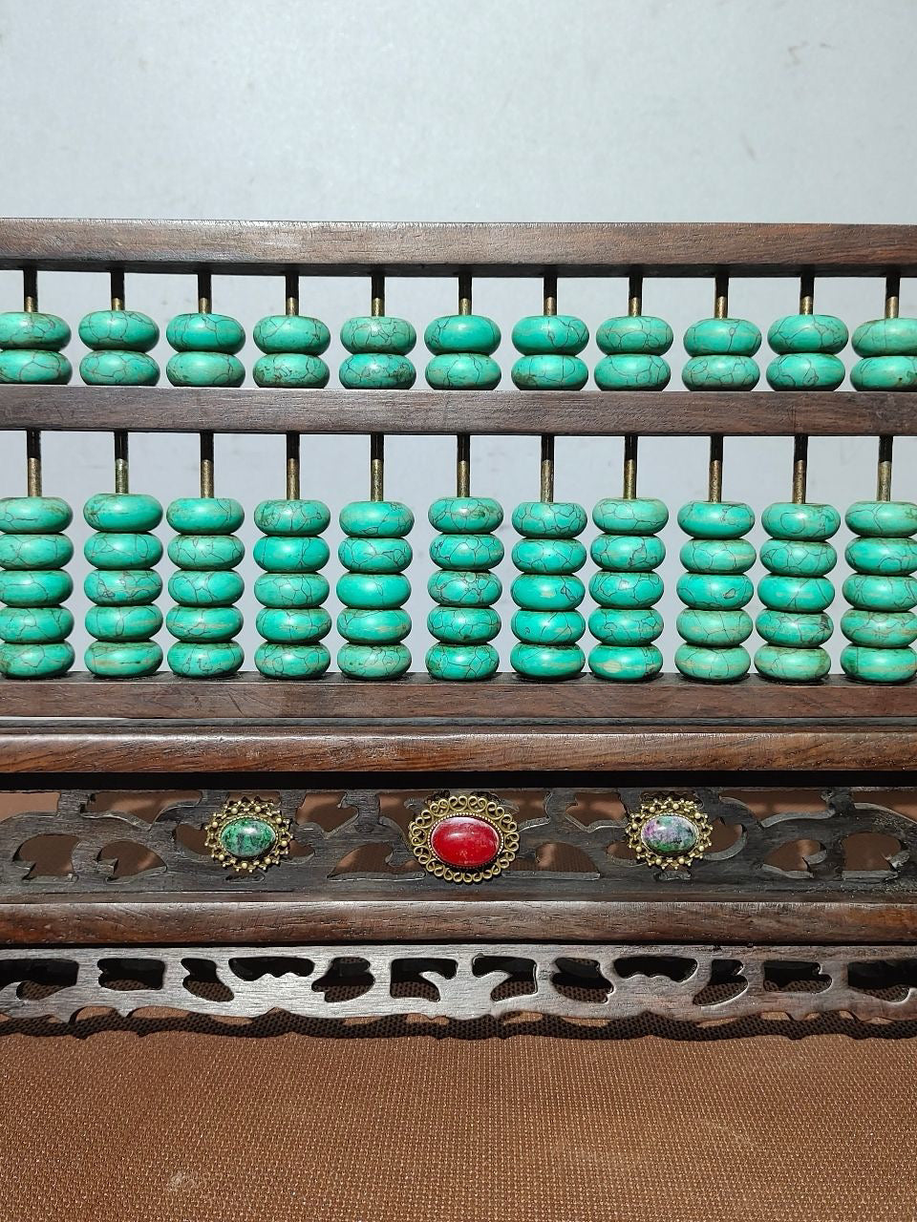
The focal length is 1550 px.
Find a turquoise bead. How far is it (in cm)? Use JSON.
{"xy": [205, 334], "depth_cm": 41.7}
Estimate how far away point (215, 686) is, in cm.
41.4
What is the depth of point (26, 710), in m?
0.413
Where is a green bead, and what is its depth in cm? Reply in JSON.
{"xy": [291, 335], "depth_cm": 41.8}
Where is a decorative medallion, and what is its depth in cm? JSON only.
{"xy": [463, 837], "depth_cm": 40.9}
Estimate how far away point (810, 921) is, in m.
0.407
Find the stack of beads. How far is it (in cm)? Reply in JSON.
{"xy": [122, 583], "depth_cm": 42.2}
